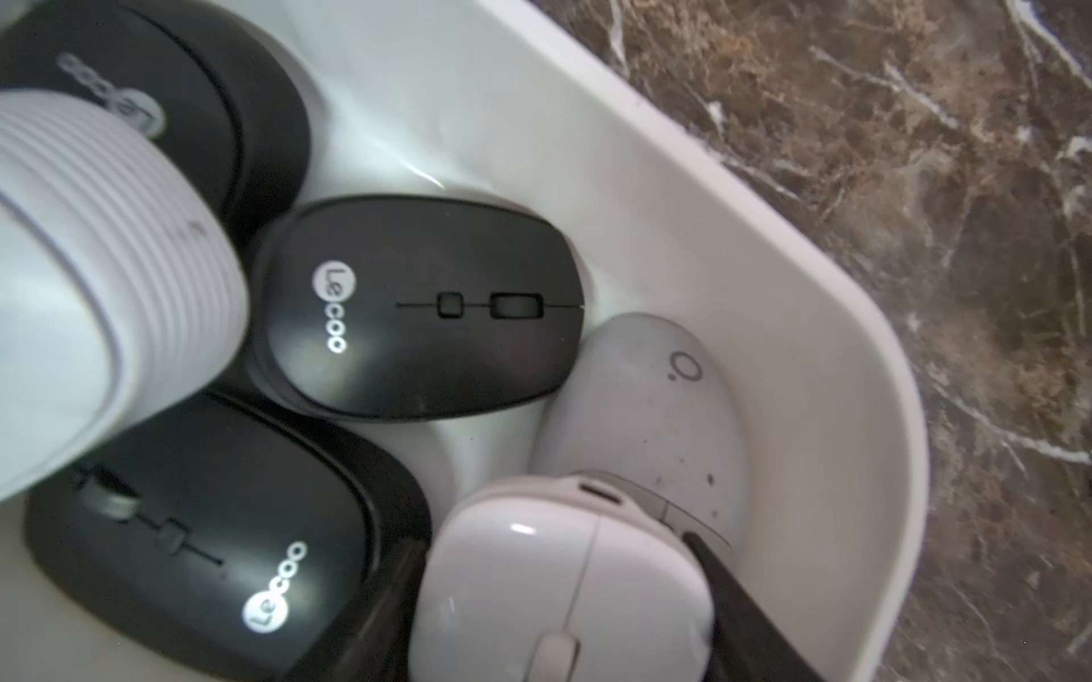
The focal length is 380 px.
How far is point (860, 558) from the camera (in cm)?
9.1
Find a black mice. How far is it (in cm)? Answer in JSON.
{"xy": [414, 307], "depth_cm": 9.9}
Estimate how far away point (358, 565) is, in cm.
9.6
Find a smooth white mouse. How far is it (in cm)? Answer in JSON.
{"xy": [562, 590], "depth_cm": 6.4}
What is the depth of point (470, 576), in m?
0.065
